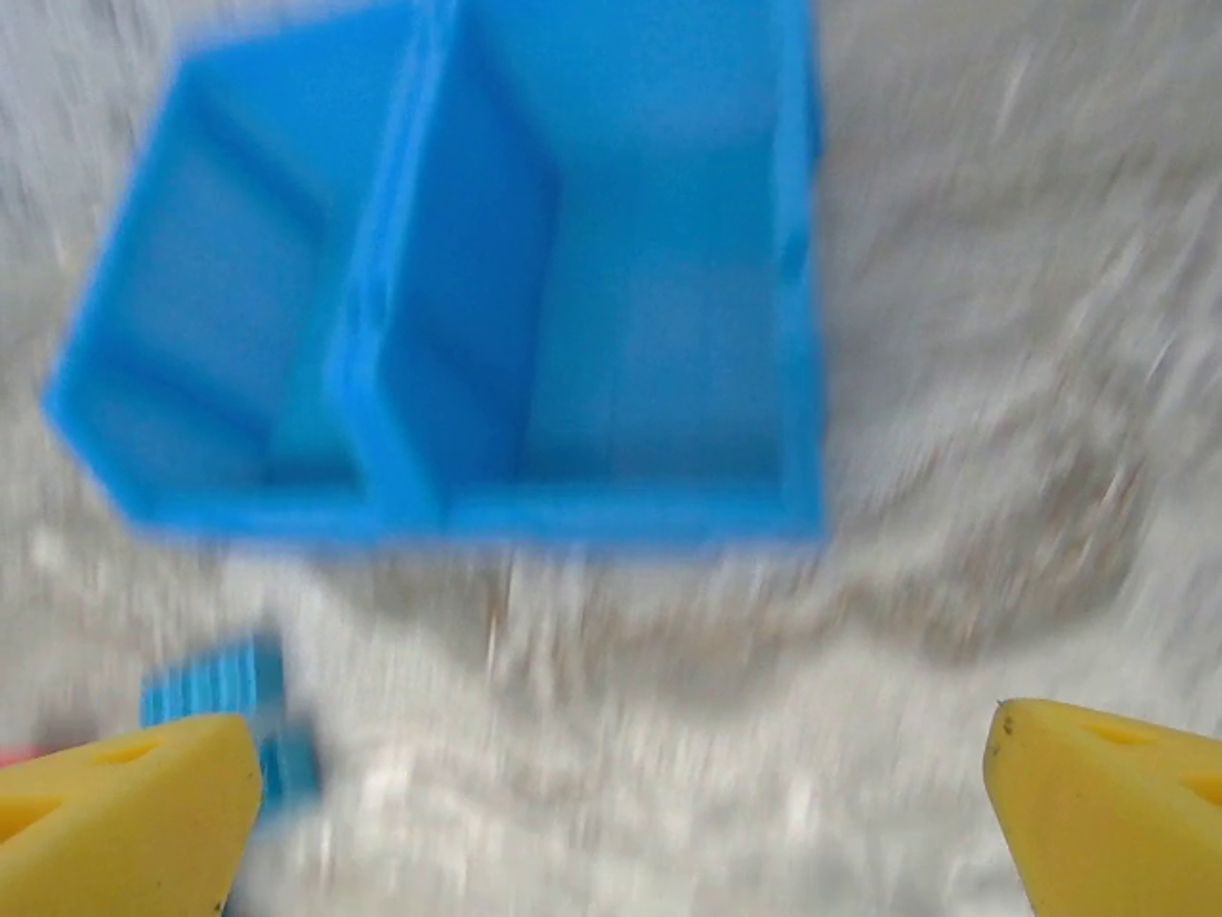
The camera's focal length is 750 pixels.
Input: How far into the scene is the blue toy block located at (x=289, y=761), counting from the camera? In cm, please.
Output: ~30.9 centimeters
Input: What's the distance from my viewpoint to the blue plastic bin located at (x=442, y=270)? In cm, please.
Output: ~29.3 centimeters
